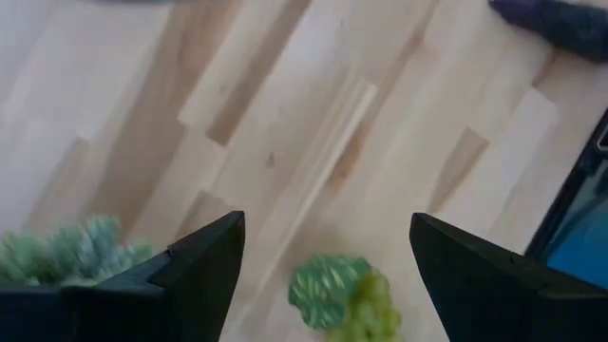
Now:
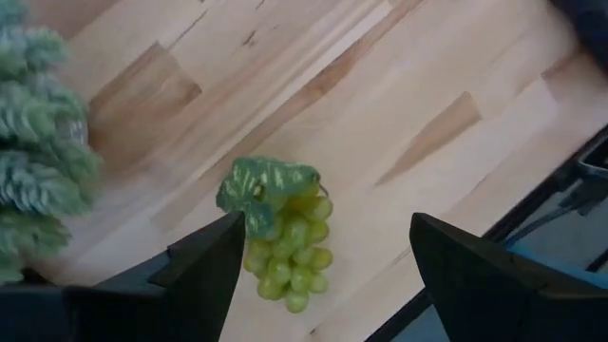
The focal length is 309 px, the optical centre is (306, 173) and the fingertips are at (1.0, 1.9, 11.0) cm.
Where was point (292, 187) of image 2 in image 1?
[351, 283]
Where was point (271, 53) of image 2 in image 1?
[291, 164]
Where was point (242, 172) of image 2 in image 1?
[305, 278]
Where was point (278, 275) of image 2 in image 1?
out of view
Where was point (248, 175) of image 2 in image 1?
[311, 280]
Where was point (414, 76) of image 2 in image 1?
[416, 133]
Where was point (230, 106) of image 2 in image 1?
[274, 217]
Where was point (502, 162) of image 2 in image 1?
[523, 172]
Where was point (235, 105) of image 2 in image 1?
[277, 215]
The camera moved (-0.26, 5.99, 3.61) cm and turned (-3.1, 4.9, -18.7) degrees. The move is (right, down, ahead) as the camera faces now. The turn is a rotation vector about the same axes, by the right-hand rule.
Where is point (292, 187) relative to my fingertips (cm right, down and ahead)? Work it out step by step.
In image 1: (351, 283)
Lens distortion: small
Without the rotation = (351, 283) rotated by (3.1, -4.9, 18.7) degrees = (290, 269)
Disparity in y = 269 - 187 = 82 px
Pixels from centre = 269 - 173 = 96 px
Depth = (focal length * move down - pixels from centre * move ahead) / disparity = (309 * 5.99 - 96 * 3.61) / 82 = (1850.91 - 346.56) / 82 = 1504.35 / 82 = 18.3 cm
Right of the camera = (x - centre x) * depth / focal length = (292 - 306) * 18.3 / 309 = -0.8 cm
Down from the camera = (y - centre y) * depth / focal length = (187 - 173) * 18.3 / 309 = 0.8 cm
Offset = (right, down, depth) - fingertips = (-0.8, 0.8, 18.3) - (1.0, 1.9, 11.0) = (-1.8, -1.1, 7.3) cm
Between the fingers? no
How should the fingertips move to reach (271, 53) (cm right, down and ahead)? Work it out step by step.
In image 1: (291, 164)
Lens distortion: small
Without the rotation = (291, 164) rotated by (3.1, -4.9, 18.7) degrees = (271, 139)
Disparity in y = 139 - 53 = 86 px
Pixels from centre = 139 - 173 = -34 px
Depth = (focal length * move down - pixels from centre * move ahead) / disparity = (309 * 5.99 - (-34) * 3.61) / 86 = (1850.91 - (-122.74)) / 86 = 1973.65 / 86 = 22.9 cm
Right of the camera = (x - centre x) * depth / focal length = (271 - 306) * 22.9 / 309 = -2.6 cm
Down from the camera = (y - centre y) * depth / focal length = (53 - 173) * 22.9 / 309 = -8.9 cm
Offset = (right, down, depth) - fingertips = (-2.6, -8.9, 22.9) - (1.0, 1.9, 11.0) = (-3.6, -10.8, 11.9) cm
Between the fingers? no
